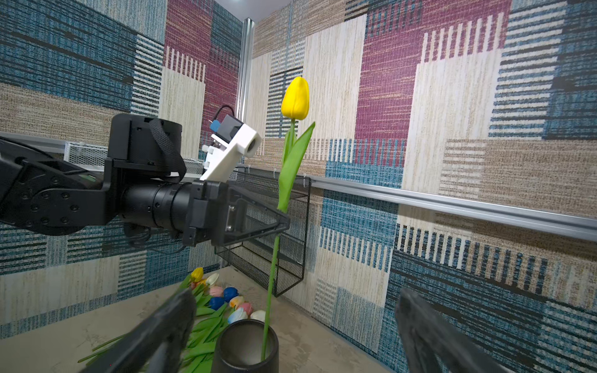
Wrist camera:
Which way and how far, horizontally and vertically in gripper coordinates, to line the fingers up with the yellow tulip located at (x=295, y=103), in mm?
right by 3, then up by 57

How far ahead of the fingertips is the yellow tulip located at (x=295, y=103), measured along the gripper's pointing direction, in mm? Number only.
192

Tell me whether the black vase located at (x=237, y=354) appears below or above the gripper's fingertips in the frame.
below

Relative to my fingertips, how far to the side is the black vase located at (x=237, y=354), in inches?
left by 2.7

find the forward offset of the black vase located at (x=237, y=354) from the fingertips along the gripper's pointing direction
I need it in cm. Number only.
8.2

